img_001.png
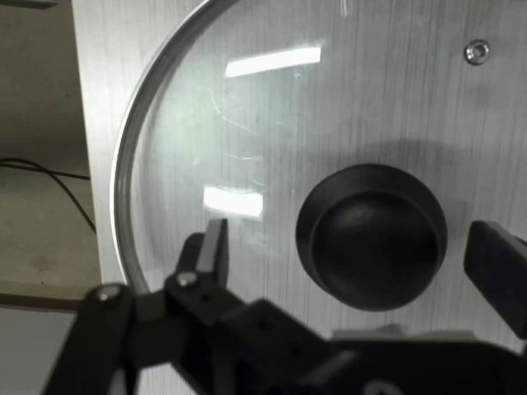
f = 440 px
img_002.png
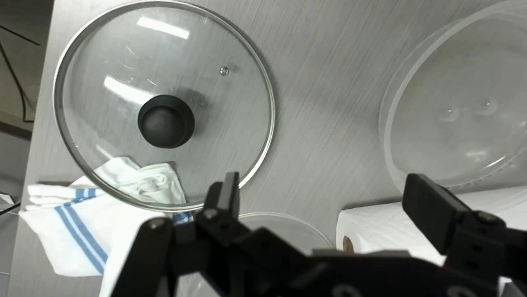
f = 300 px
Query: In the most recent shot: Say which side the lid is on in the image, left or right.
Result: left
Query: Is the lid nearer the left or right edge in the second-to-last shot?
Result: right
